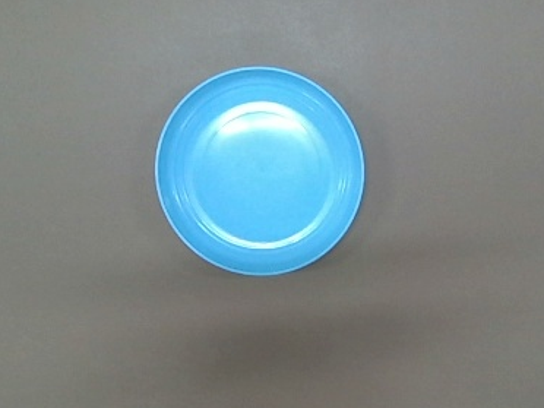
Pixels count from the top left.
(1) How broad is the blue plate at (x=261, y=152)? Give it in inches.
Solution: about 7.8 in
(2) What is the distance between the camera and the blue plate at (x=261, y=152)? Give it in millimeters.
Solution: about 552 mm
